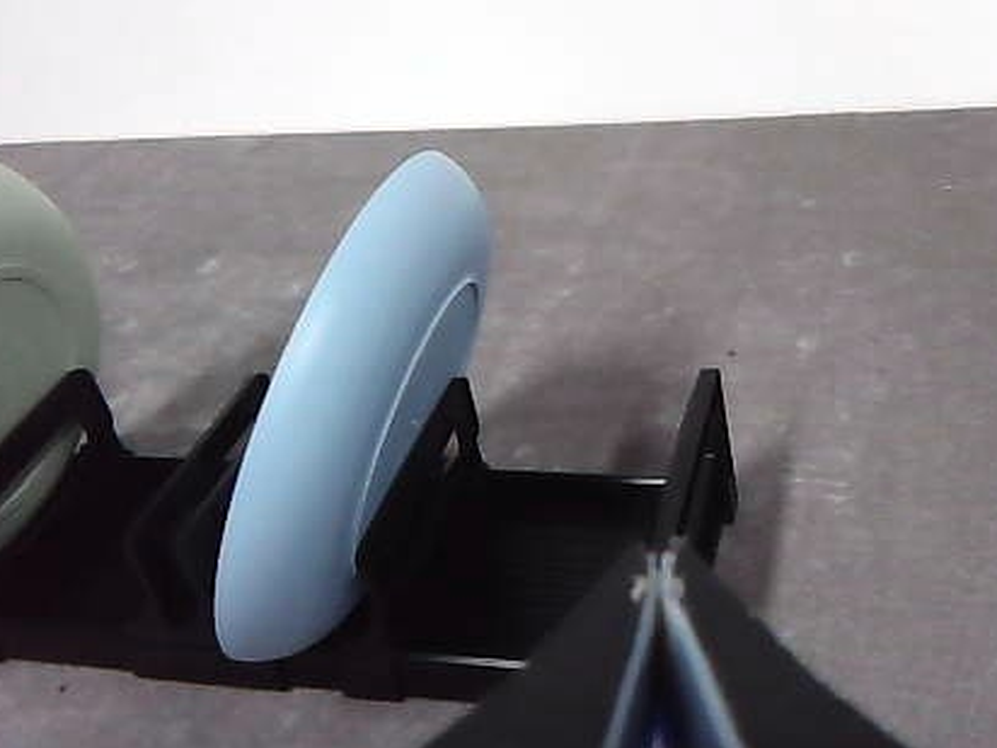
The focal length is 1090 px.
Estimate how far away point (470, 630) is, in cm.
44.1
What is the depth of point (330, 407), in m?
0.322
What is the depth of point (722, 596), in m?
0.112
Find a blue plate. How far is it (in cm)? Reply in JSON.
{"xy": [381, 342], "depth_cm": 33.2}
